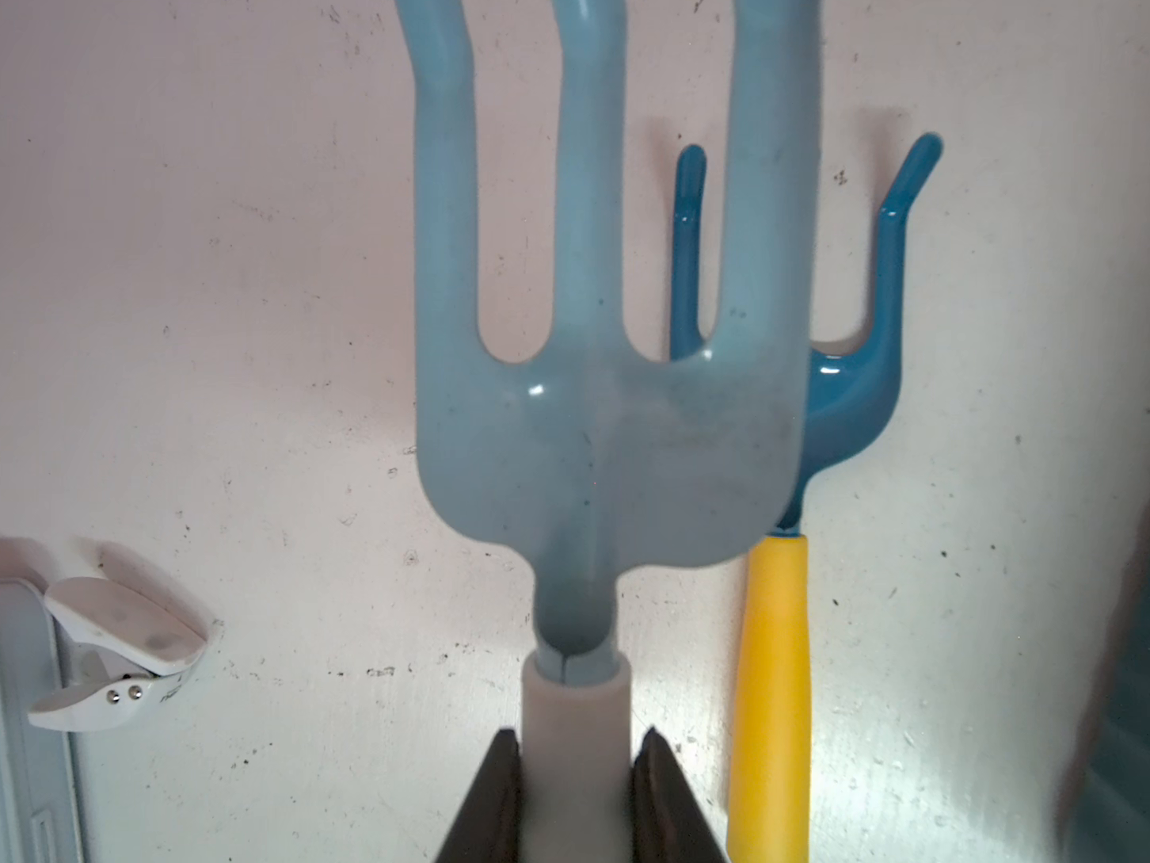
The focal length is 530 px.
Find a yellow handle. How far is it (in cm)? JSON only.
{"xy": [774, 705], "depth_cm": 16.5}
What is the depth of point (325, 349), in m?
0.20
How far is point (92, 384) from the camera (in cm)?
21.9
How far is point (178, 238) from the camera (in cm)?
20.9
